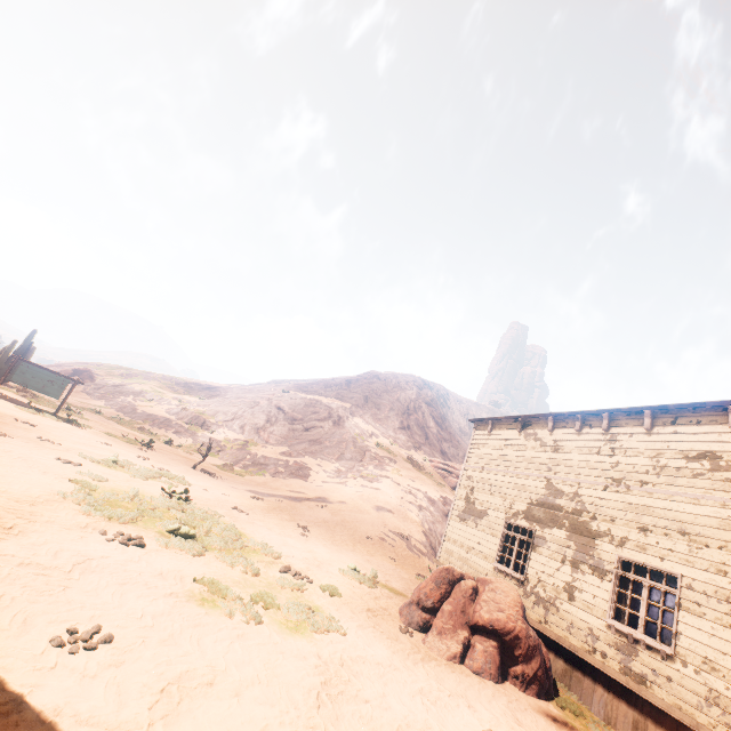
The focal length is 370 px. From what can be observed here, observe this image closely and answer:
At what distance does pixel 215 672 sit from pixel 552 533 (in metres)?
9.72

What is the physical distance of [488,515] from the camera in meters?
13.5

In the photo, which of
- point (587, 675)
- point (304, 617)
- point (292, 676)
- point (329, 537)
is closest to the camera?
point (292, 676)

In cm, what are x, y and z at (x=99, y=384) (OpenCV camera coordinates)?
(-3340, 237, 4597)

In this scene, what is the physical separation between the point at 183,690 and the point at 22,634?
1772 mm

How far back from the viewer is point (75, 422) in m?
19.5

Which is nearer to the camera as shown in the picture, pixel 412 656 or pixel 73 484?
pixel 412 656

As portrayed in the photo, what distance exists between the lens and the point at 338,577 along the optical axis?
10859mm

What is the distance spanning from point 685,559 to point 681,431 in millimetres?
2874

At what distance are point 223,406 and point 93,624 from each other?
41287mm

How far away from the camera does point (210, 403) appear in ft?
148

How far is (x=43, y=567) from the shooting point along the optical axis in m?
5.14

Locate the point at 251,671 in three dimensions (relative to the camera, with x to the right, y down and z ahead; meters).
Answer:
(-1.48, 3.98, 4.76)

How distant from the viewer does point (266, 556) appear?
1004 cm

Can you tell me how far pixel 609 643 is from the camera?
8.24 meters

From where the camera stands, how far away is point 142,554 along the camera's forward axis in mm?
6965

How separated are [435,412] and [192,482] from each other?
159ft

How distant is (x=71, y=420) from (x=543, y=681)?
75.2 feet

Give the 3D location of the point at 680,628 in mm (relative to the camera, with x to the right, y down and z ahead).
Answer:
(6259, 5236, 7270)

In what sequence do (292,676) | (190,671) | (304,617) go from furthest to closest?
(304,617), (292,676), (190,671)

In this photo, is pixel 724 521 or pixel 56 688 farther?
pixel 724 521

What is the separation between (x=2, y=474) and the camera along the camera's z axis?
8.02m

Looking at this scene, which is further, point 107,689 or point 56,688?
point 107,689
